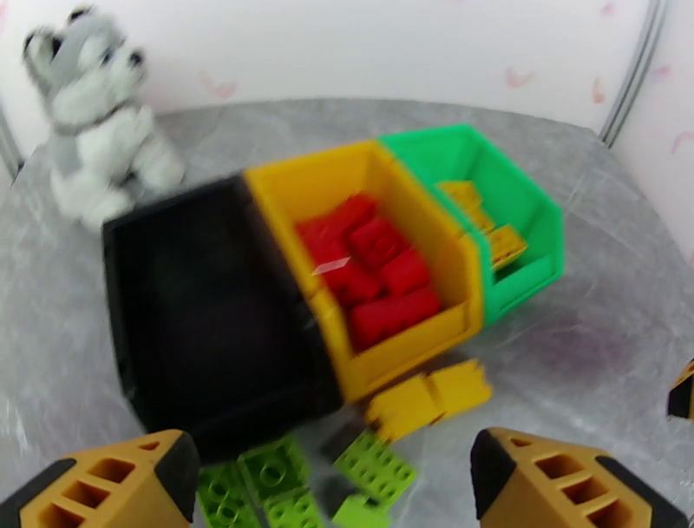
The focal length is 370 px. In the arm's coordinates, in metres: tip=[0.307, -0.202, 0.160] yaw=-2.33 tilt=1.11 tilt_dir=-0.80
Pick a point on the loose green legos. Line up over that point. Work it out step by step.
Loose green legos: pixel (273, 472)
Going straight down, the gripper lands at: (318, 480)
Gap right in the picture ≈ -0.027 m
Gap up in the picture ≈ 0.001 m
Picture right, in the arm's axes = (cos(yaw), sin(yaw)) = (cos(-2.33), sin(-2.33)) = (-0.688, -0.725)
Picture up, in the arm's axes = (-sin(yaw), cos(yaw)) = (0.725, -0.688)
Move = gap right × picture right + gap up × picture up = -0.027 × (-0.688, -0.725) + 0.001 × (0.725, -0.688) = (0.019, 0.019) m
Goal = tip + move = (0.307, -0.202) + (0.019, 0.019) = (0.326, -0.183) m
Length of the move = √(0.019² + 0.019²) = 0.027 m
Already lined up (within 0.02 m)? 0.027 ≥ 0.02, so no
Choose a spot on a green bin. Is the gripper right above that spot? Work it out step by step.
Green bin: pixel (520, 278)
Going straight down, the gripper lands at: (318, 480)
Gap right in the picture ≈ 0.161 m
Gap up in the picture ≈ 0.142 m
Picture right, in the arm's axes = (cos(yaw), sin(yaw)) = (cos(-2.33), sin(-2.33)) = (-0.688, -0.725)
Picture up, in the arm's axes = (-sin(yaw), cos(yaw)) = (0.725, -0.688)
Move = gap right × picture right + gap up × picture up = 0.161 × (-0.688, -0.725) + 0.142 × (0.725, -0.688) = (-0.008, -0.214) m
Goal = tip + move = (0.307, -0.202) + (-0.008, -0.214) = (0.299, -0.416) m
Length of the move = √((-0.008)² + (-0.214)²) = 0.214 m
Lined up (within 0.02 m)? 0.214 ≥ 0.02, so no
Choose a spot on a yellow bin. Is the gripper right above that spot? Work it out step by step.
Yellow bin: pixel (390, 355)
Going straight down, the gripper lands at: (318, 480)
Gap right in the picture ≈ 0.044 m
Gap up in the picture ≈ 0.078 m
Picture right, in the arm's axes = (cos(yaw), sin(yaw)) = (cos(-2.33), sin(-2.33)) = (-0.688, -0.725)
Picture up, in the arm's axes = (-sin(yaw), cos(yaw)) = (0.725, -0.688)
Move = gap right × picture right + gap up × picture up = 0.044 × (-0.688, -0.725) + 0.078 × (0.725, -0.688) = (0.026, -0.086) m
Goal = tip + move = (0.307, -0.202) + (0.026, -0.086) = (0.333, -0.288) m
Length of the move = √(0.026² + (-0.086)²) = 0.090 m
Lined up (within 0.02 m)? 0.090 ≥ 0.02, so no
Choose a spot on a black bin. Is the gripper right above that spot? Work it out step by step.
Black bin: pixel (199, 320)
Going straight down, the gripper lands at: (318, 480)
Gap right in the picture ≈ -0.097 m
Gap up in the picture ≈ 0.116 m
Picture right, in the arm's axes = (cos(yaw), sin(yaw)) = (cos(-2.33), sin(-2.33)) = (-0.688, -0.725)
Picture up, in the arm's axes = (-sin(yaw), cos(yaw)) = (0.725, -0.688)
Move = gap right × picture right + gap up × picture up = -0.097 × (-0.688, -0.725) + 0.116 × (0.725, -0.688) = (0.151, -0.009) m
Goal = tip + move = (0.307, -0.202) + (0.151, -0.009) = (0.458, -0.211) m
Length of the move = √(0.151² + (-0.009)²) = 0.151 m
Lined up (within 0.02 m)? 0.151 ≥ 0.02, so no
